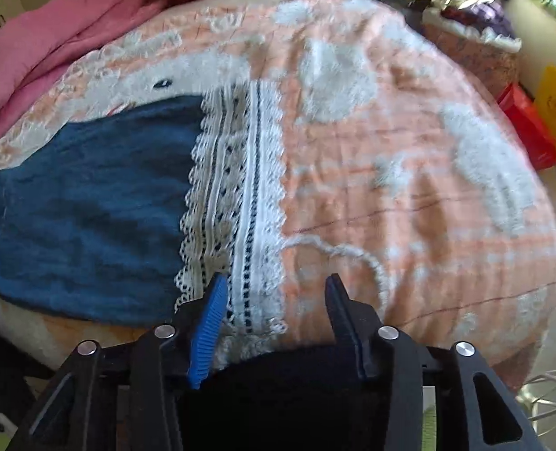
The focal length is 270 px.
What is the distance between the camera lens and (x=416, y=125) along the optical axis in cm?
20.6

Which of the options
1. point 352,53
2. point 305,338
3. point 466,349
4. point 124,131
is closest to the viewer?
point 466,349

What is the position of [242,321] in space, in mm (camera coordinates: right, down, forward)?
(-18, 48, 128)

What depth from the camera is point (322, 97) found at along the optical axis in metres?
0.234

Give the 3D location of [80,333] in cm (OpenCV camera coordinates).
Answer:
(-16.4, 9.3, 16.8)

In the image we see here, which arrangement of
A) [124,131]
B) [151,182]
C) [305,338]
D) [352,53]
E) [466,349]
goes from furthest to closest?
[352,53], [124,131], [151,182], [305,338], [466,349]

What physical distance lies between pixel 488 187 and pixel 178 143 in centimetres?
25.7

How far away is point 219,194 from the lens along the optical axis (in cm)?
17.0

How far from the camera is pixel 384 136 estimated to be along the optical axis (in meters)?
0.202

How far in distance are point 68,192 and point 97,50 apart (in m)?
0.707

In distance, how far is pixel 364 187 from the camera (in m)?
0.180

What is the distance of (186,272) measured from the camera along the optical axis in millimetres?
154

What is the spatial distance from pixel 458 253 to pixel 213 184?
172 millimetres

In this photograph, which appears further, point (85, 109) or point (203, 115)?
point (85, 109)

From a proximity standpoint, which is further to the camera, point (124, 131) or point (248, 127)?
point (124, 131)

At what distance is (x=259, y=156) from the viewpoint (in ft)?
0.588

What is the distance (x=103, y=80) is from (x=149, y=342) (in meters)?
0.500

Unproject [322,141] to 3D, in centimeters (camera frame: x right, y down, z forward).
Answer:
(3.6, -6.7, 20.5)

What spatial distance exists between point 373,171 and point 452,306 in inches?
4.34

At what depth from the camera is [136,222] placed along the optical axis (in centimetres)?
17.8

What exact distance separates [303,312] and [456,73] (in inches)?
13.70

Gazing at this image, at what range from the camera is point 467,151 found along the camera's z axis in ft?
0.609

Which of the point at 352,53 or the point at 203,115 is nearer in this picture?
the point at 203,115
